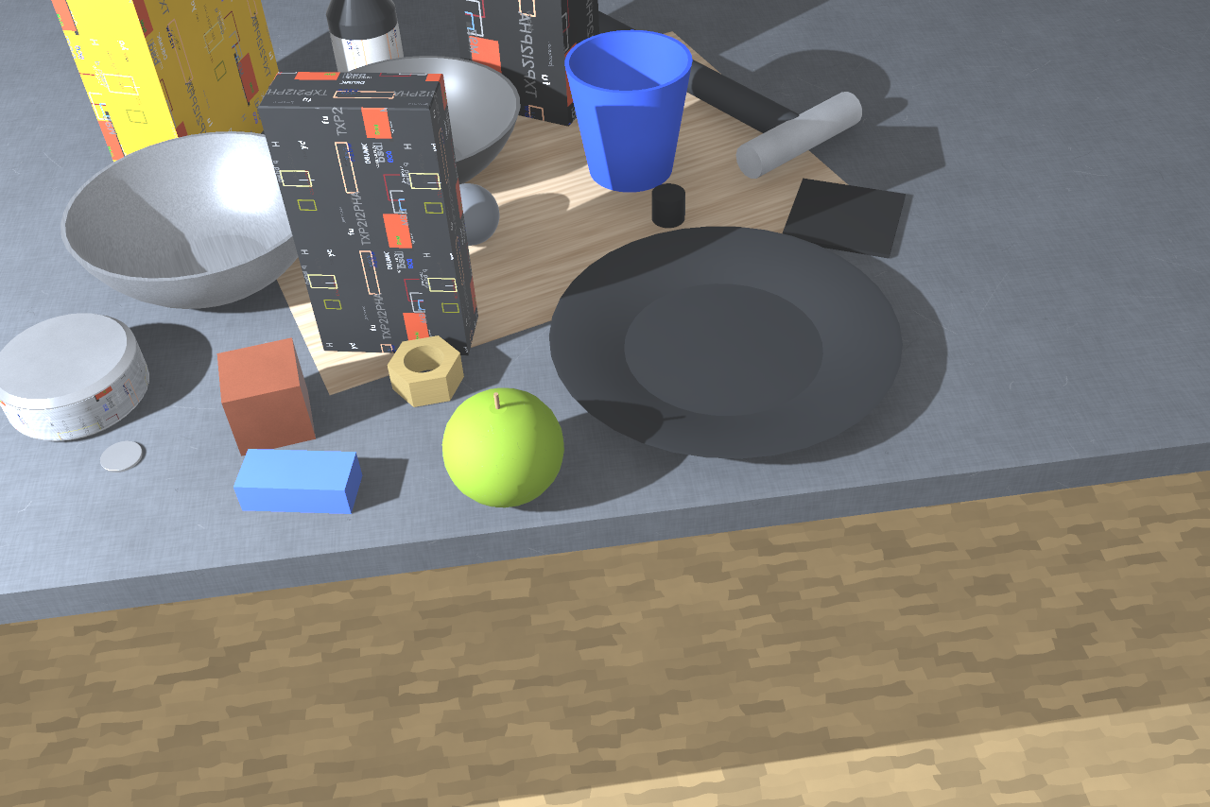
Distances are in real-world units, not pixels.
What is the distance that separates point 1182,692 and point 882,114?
883 mm

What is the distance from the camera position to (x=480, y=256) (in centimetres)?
81.4

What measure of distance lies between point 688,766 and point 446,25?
85.4 cm

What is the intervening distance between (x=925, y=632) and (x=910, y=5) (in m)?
0.783

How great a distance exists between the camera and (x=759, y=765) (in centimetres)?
135.4

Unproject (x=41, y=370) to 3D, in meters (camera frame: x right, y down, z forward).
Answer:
(-0.334, -0.019, 0.693)

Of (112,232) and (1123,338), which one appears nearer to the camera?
(1123,338)

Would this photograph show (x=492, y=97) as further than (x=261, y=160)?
Yes

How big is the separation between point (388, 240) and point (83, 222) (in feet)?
0.805

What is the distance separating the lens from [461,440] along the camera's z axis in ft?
2.019

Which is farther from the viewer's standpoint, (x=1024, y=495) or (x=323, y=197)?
(x=1024, y=495)

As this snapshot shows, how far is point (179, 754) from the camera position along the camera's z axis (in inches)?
54.73

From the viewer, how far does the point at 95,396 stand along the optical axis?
0.684 meters

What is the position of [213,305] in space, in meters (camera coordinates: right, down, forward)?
(-0.255, -0.064, 0.759)

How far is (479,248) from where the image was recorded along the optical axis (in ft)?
2.693

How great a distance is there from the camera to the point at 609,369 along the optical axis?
0.714m

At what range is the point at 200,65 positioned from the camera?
0.845 metres
